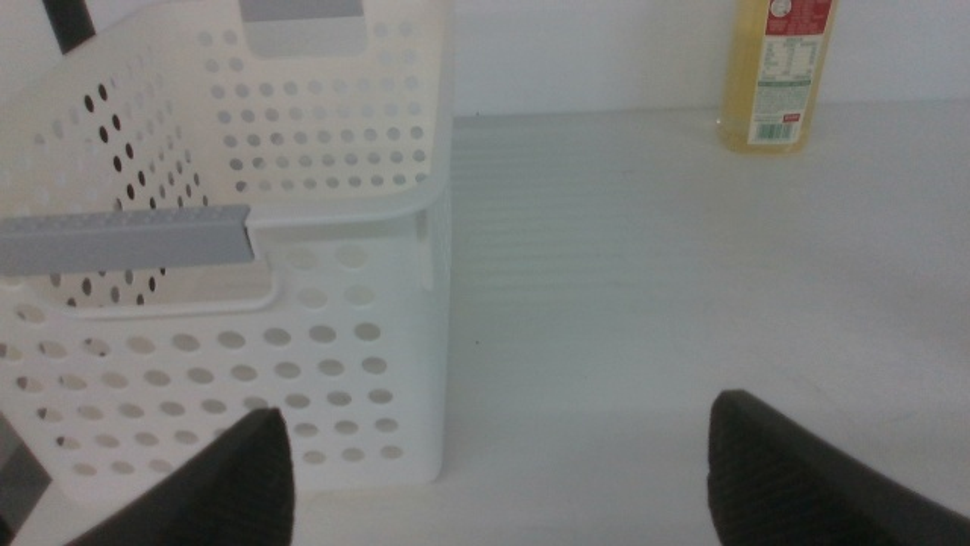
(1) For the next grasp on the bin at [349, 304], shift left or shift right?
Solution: left
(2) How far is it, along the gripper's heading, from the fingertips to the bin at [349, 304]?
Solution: 102 millimetres
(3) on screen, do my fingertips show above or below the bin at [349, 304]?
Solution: below
